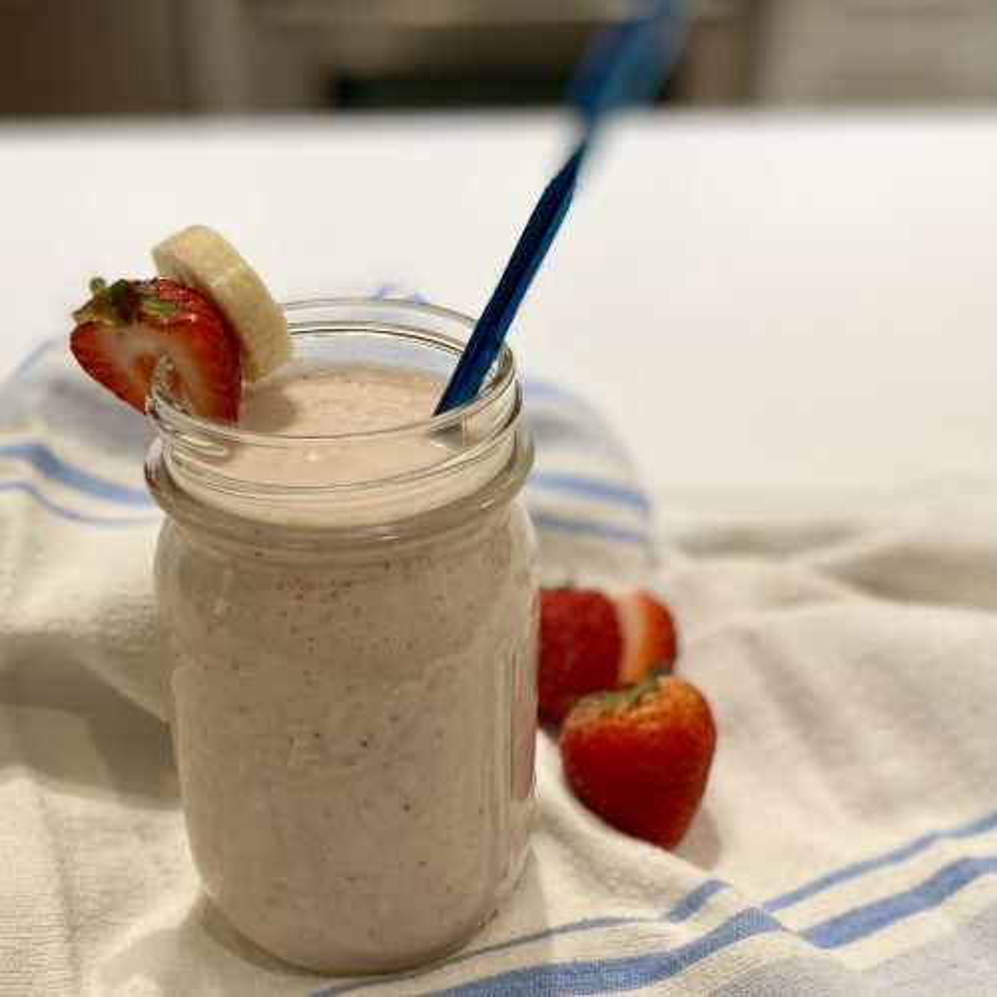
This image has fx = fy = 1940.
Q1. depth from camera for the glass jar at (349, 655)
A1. 36.3 cm

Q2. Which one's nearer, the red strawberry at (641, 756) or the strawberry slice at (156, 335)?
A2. the strawberry slice

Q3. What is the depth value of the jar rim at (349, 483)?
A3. 35.6 cm

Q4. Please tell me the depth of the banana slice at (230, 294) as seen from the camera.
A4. 37.3 cm

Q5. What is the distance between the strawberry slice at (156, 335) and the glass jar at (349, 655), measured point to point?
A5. 7.0 cm

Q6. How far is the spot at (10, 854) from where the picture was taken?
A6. 40.9 cm

